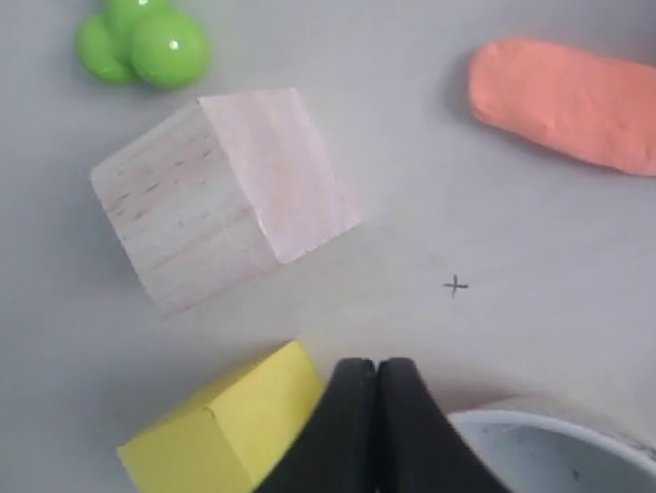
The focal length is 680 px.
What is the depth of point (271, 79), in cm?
27.0
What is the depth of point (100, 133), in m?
0.32
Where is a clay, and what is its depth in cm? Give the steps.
Pixel: (623, 115)
Edges: (592, 163), (620, 61)
Size in the image = √((620 - 592)² + (163 - 61)²) = 106 px
Actual size ≈ 3.1 cm
Depth = focal length × actual size / size in the image = 680 × 3.1 / 106 = 19.9 cm
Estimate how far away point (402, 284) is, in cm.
26.7
